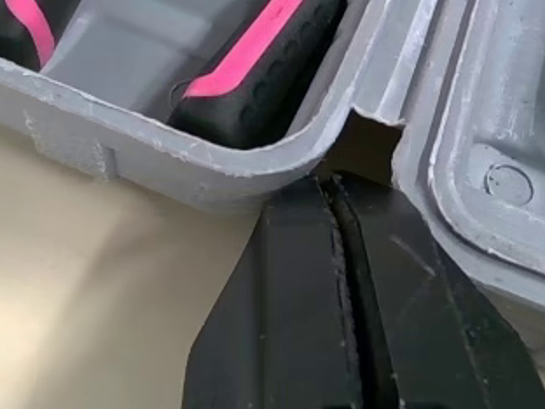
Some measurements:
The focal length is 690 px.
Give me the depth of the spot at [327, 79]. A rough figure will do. The range from the camera to the spot at [327, 79] is 9 cm.
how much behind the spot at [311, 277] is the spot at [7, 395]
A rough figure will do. The depth offset of the spot at [7, 395] relative to the spot at [311, 277] is 2 cm.
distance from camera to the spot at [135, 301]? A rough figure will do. Seen from the camera, the spot at [135, 301] lies at a depth of 10 cm.
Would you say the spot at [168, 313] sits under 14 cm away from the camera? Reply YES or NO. YES
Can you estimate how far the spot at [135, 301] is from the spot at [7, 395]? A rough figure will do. The segment joining the spot at [7, 395] and the spot at [135, 301] has a length of 2 cm.
